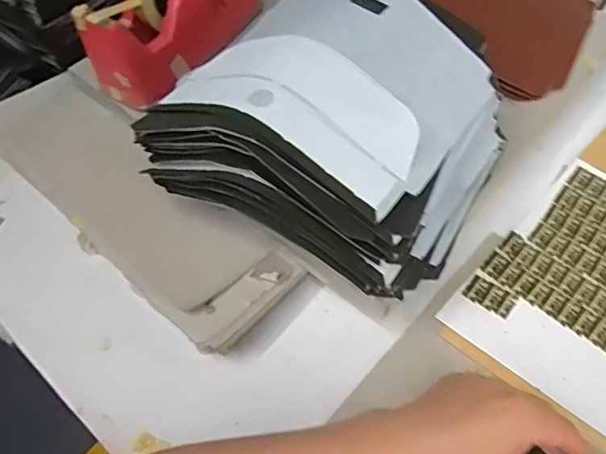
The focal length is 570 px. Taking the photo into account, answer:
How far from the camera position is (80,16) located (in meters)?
0.53

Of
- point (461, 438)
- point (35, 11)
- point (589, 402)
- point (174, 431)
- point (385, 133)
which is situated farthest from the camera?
point (35, 11)

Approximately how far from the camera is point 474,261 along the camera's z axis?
0.52m

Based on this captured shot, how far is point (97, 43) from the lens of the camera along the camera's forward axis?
53.4 cm

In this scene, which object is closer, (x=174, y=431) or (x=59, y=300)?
(x=174, y=431)

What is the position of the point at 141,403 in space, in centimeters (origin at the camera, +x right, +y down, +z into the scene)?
(-13.1, 14.5, 49.0)

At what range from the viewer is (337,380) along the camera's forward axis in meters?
0.51

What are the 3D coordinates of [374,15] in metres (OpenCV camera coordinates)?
(0.057, -0.168, 0.440)

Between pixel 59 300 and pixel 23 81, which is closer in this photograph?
pixel 59 300

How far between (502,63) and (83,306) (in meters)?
0.46

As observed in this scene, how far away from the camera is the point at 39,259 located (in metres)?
0.56

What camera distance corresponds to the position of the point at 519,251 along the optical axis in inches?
20.25

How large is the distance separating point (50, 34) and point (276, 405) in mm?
468

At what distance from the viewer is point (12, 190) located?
0.61 m

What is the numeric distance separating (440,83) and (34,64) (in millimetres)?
454

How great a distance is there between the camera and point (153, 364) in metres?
0.51

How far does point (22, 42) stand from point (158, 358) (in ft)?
1.40

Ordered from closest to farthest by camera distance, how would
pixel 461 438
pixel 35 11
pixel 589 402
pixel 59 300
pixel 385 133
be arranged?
pixel 461 438, pixel 385 133, pixel 589 402, pixel 59 300, pixel 35 11

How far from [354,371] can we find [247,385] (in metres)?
0.10

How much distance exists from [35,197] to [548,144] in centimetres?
52.6

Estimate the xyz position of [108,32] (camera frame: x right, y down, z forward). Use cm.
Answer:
(-17.2, -17.4, 51.7)

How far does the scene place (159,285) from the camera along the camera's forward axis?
2.380 ft
